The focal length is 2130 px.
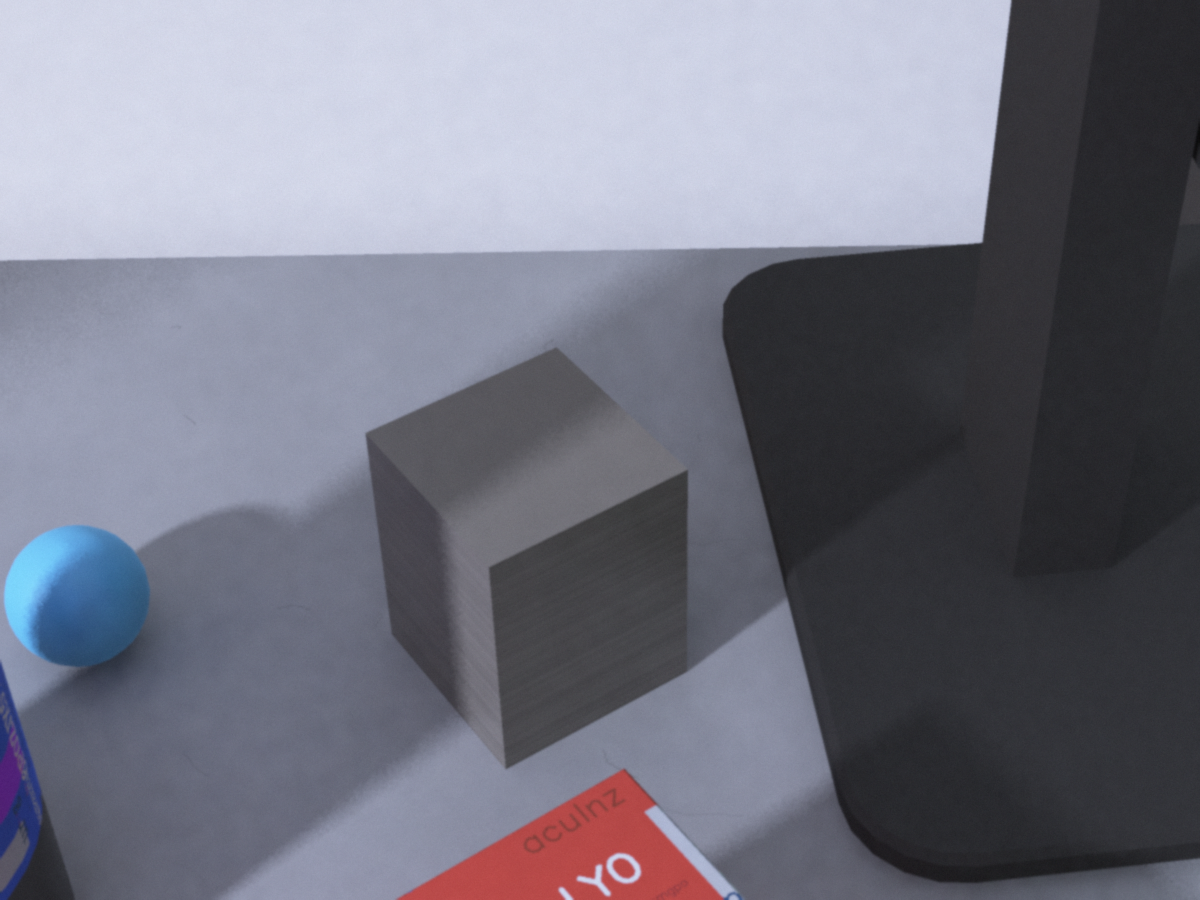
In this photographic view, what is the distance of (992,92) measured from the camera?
240.3 centimetres

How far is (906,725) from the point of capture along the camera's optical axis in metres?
0.490

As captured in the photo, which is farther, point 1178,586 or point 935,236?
point 935,236

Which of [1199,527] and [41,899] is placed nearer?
[41,899]

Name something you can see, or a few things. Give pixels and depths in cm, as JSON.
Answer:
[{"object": "ball", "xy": [77, 595], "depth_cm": 50.0}]

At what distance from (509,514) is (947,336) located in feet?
0.596

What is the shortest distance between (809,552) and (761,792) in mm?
70

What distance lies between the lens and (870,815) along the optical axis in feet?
1.545

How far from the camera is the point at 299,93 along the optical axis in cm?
243.6

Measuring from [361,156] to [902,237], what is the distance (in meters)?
0.600

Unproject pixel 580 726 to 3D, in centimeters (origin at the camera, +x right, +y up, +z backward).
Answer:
(-0.5, -6.5, -50.4)

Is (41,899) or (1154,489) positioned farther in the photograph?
(1154,489)

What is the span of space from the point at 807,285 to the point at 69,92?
1.989 metres

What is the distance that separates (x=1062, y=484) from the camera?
504 millimetres

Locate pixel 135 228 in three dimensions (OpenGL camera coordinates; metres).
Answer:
(-0.491, 0.234, -2.249)

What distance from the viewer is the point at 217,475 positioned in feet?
1.882

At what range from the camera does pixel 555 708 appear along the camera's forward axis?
494mm

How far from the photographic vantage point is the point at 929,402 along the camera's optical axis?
574 mm
